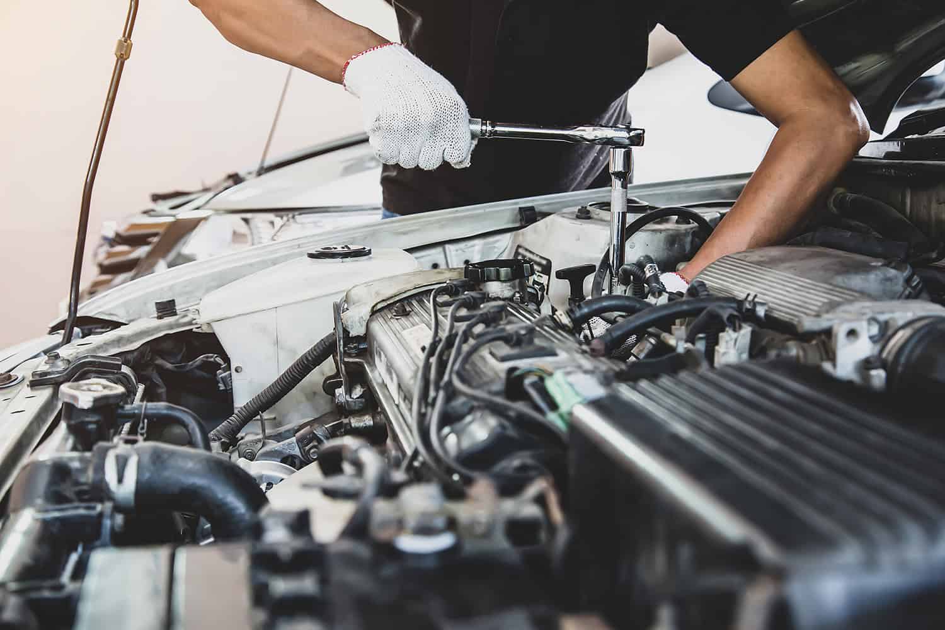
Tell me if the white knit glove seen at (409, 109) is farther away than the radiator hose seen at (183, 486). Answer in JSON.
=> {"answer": true}
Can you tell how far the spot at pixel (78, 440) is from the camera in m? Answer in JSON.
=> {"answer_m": 0.700}
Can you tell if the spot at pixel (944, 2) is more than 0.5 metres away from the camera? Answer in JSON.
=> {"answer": true}
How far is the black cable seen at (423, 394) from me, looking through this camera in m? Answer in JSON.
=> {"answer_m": 0.631}
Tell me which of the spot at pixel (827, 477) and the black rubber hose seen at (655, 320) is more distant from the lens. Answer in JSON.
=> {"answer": "black rubber hose seen at (655, 320)"}
